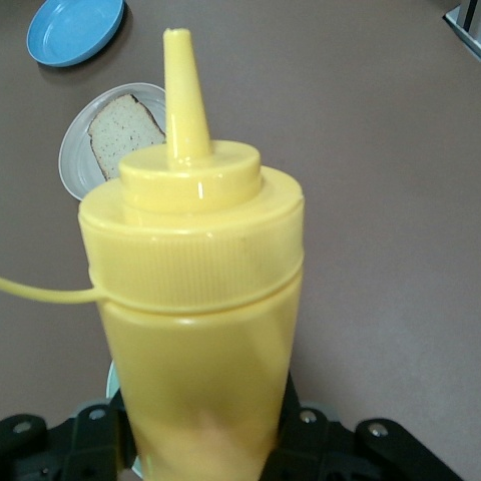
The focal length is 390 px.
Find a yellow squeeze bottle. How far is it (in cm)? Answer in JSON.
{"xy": [193, 235], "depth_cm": 8.3}
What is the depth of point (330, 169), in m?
0.462
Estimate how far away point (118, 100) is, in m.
0.577
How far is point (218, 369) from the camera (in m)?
0.099
